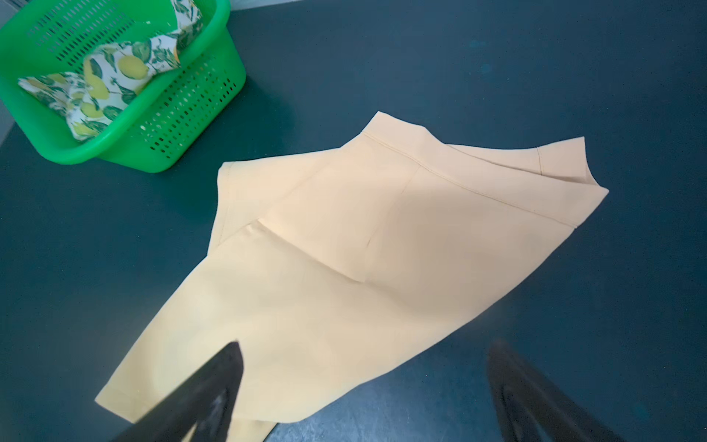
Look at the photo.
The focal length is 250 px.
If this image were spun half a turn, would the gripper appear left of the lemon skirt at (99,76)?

yes

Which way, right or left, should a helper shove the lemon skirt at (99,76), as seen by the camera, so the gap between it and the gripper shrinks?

right

